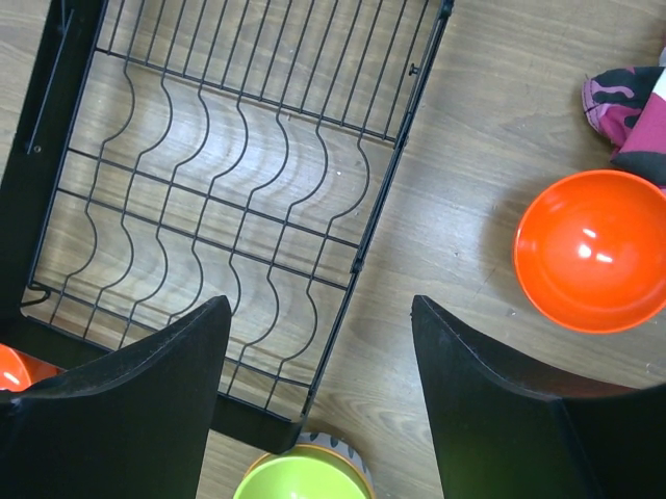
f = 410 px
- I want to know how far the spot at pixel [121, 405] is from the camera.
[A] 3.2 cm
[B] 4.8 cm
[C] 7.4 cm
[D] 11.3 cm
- [C] 7.4 cm
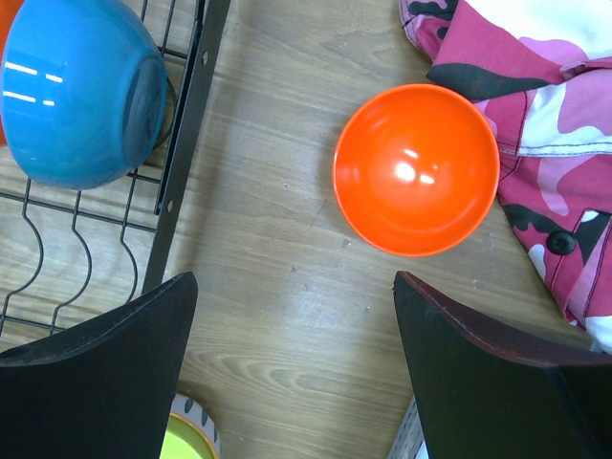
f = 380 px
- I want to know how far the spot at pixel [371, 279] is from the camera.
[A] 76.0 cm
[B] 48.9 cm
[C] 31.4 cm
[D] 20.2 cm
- [C] 31.4 cm
